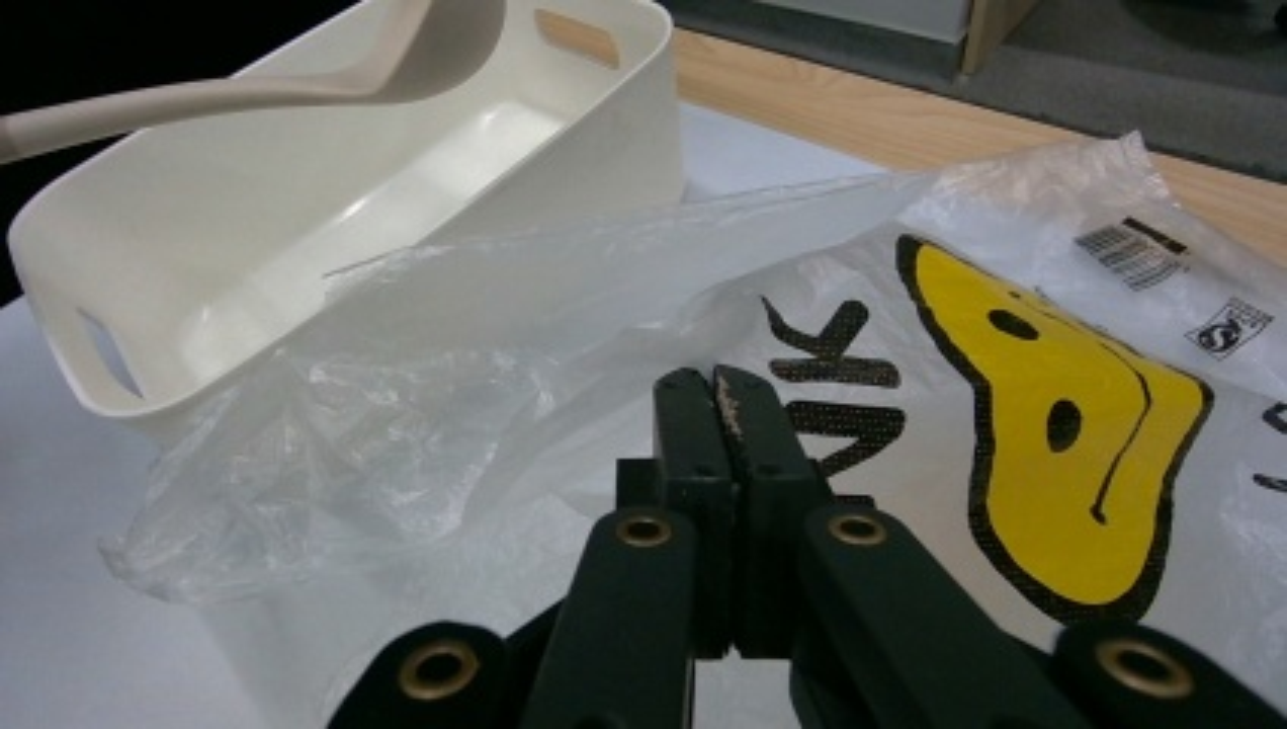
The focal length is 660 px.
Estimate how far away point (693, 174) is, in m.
0.370
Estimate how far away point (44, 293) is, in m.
0.265
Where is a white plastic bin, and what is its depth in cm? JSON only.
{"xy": [180, 244], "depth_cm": 35.4}
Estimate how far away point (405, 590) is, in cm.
25.5
